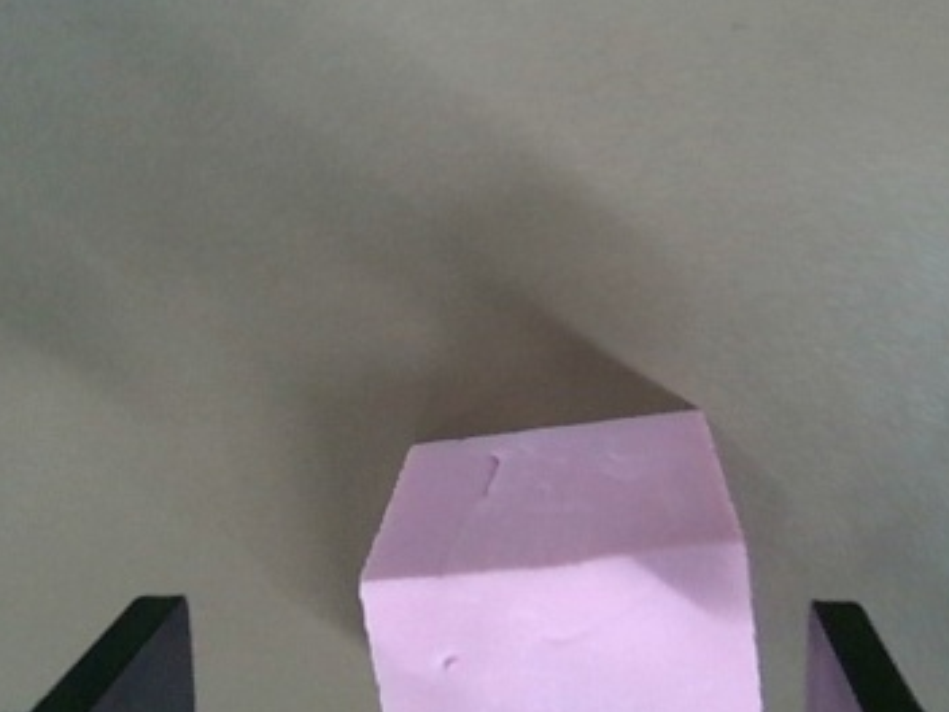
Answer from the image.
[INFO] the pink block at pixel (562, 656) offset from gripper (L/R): right 1.0 centimetres
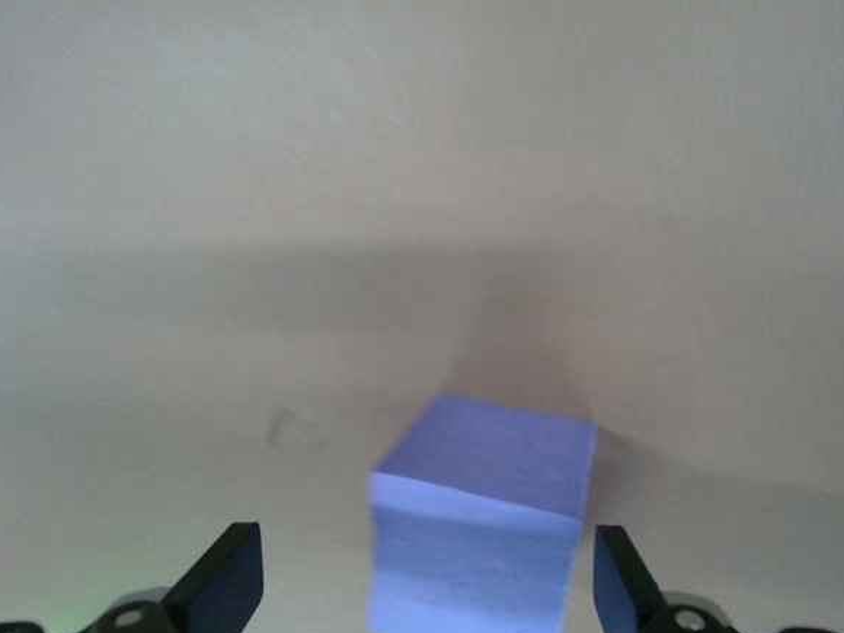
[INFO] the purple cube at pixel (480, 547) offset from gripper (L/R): right 1.5 centimetres
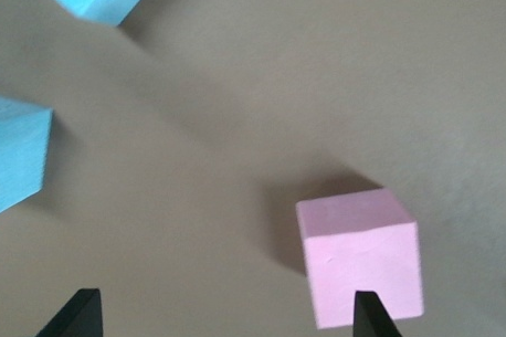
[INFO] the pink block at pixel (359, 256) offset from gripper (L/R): right 7.0 centimetres
